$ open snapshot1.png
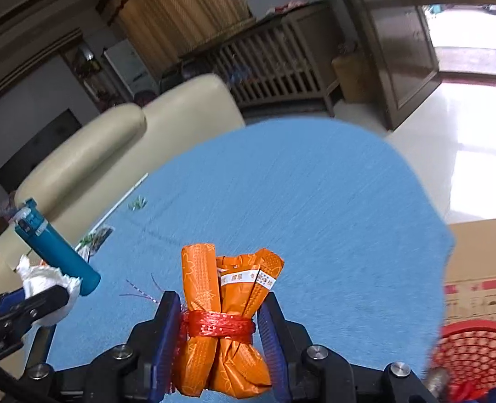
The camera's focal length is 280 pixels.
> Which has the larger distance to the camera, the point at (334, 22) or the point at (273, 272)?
The point at (334, 22).
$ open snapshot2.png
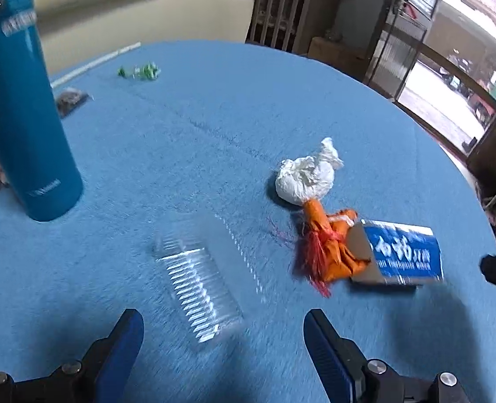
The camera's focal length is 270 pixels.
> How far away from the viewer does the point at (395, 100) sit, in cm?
202.0 cm.
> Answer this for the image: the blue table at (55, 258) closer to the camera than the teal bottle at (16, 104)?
No.
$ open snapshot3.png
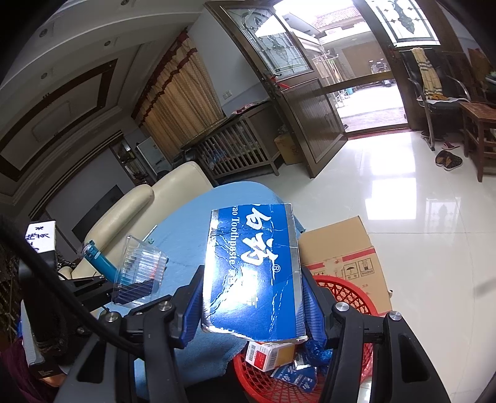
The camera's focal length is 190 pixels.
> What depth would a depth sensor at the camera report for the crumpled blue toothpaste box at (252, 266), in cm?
10.7 cm.
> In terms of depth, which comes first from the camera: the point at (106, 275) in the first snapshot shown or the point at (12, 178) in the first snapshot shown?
The point at (106, 275) in the first snapshot shown.
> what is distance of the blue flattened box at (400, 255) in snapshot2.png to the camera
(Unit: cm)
19.2 cm.
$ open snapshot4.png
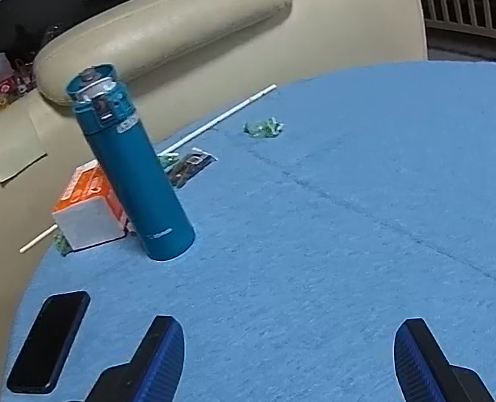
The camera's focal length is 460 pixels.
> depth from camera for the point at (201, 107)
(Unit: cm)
86.7 cm.
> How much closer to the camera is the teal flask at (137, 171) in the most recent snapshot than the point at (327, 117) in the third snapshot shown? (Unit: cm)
132.7 cm.
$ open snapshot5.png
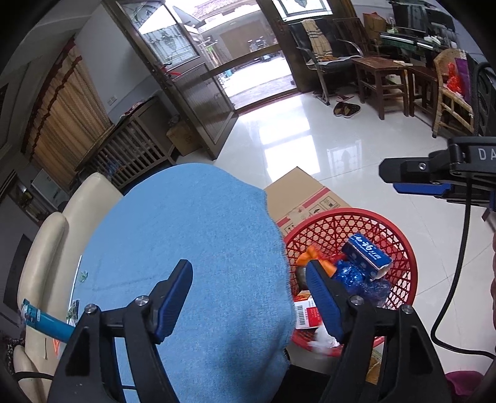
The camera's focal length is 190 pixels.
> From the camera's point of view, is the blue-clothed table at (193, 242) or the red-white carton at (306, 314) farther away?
The blue-clothed table.
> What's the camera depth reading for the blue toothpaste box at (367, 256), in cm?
25.9 cm.
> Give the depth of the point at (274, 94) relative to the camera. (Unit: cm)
220.4 cm.
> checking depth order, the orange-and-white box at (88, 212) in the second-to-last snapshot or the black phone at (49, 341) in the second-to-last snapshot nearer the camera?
The black phone.
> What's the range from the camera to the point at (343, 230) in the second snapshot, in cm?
21.1 cm.
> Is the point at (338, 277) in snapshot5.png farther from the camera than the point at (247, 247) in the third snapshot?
Yes.
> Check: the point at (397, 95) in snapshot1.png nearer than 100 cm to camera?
No.
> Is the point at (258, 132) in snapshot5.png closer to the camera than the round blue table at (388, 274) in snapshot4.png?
No.
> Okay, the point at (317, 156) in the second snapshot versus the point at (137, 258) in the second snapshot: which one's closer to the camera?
The point at (137, 258) in the second snapshot.
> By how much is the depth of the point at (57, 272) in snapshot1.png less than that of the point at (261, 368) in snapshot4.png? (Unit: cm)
17.4 cm.
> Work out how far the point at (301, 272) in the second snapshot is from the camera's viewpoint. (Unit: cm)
20.4 cm.
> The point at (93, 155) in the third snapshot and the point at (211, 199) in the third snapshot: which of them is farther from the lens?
The point at (93, 155) in the third snapshot.
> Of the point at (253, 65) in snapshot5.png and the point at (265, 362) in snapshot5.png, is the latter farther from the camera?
No.
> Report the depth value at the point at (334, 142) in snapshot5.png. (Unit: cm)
124.5 cm.
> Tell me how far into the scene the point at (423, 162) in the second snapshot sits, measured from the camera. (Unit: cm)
37.7 cm.
